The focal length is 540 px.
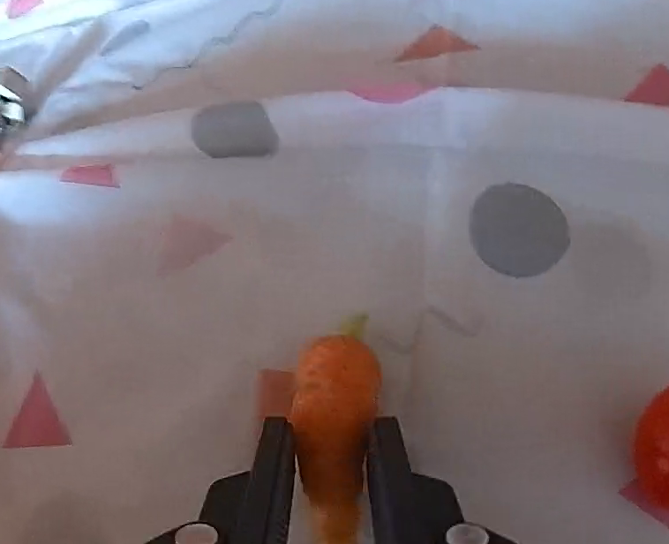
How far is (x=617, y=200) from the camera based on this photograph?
0.149 meters

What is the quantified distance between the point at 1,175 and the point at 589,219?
223mm

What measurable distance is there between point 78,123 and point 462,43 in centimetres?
17.2

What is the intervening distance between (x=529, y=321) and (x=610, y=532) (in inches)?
2.39

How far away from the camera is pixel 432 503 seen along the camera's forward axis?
0.084 m

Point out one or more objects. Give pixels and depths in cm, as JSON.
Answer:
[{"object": "bench", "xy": [518, 132], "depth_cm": 15.6}, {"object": "small carrot", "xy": [334, 424], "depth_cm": 10.9}]

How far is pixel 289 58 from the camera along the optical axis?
0.697 ft

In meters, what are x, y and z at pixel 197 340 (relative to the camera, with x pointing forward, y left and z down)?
(0.155, 0.040, 0.020)

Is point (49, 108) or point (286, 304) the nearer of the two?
point (286, 304)

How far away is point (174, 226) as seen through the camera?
0.576ft

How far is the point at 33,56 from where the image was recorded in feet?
0.906

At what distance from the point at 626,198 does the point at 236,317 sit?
124mm

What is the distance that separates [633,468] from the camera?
116 mm

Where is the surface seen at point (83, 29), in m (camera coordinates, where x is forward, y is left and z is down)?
(0.276, 0.149, -0.146)

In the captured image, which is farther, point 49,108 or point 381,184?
point 49,108

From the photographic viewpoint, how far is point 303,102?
0.554 ft

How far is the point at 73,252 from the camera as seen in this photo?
0.582 feet
